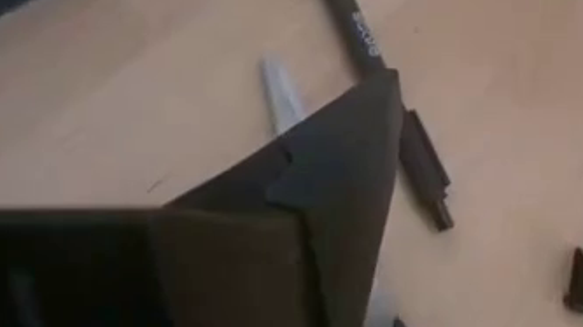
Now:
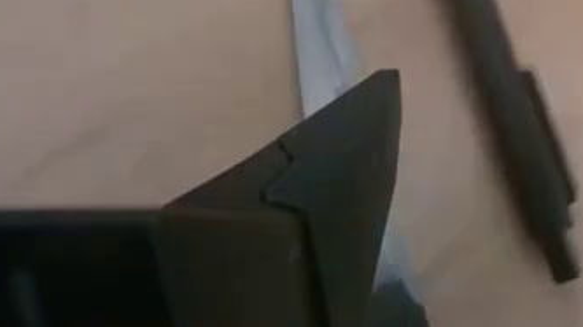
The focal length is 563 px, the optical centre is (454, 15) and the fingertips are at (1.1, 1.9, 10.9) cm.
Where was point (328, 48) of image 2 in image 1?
[291, 112]
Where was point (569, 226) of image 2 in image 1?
[444, 198]
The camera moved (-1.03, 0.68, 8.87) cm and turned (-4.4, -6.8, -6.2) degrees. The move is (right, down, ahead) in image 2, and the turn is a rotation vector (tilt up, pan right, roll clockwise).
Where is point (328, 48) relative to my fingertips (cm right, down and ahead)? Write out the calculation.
In image 1: (291, 112)
Lens distortion: small, but the parallax is too slight for a reliable depth
Depth ≈ 11.3 cm
Right of the camera = (x - centre x) * depth / focal length = (328 - 454) * 11.3 / 563 = -2.5 cm
Down from the camera = (y - centre y) * depth / focal length = (48 - 15) * 11.3 / 563 = 0.7 cm
Offset = (right, down, depth) - fingertips = (-2.5, 0.7, 11.3) - (1.1, 1.9, 10.9) = (-3.6, -1.2, 0.4) cm
Between the fingers? maybe
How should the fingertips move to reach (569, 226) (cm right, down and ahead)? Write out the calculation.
In image 1: (444, 198)
Lens distortion: small
With the camera's turn undone = (444, 198) rotated by (4.4, 6.8, 6.2) degrees = (493, 153)
Shift in x = 493 - 569 = -76 px
Pixels from centre = 493 - 454 = 39 px
Depth = (focal length * move right - pixels from centre * move ahead) / shift = (563 * (-1.03) - 39 * 8.87) / (-76) = (-579.89 - 345.93) / (-76) = -925.82 / (-76) = 12.2 cm
Right of the camera = (x - centre x) * depth / focal length = (569 - 454) * 12.2 / 563 = 2.5 cm
Down from the camera = (y - centre y) * depth / focal length = (226 - 15) * 12.2 / 563 = 4.6 cm
Offset = (right, down, depth) - fingertips = (2.5, 4.6, 12.2) - (1.1, 1.9, 10.9) = (1.4, 2.7, 1.3) cm
Between the fingers? no
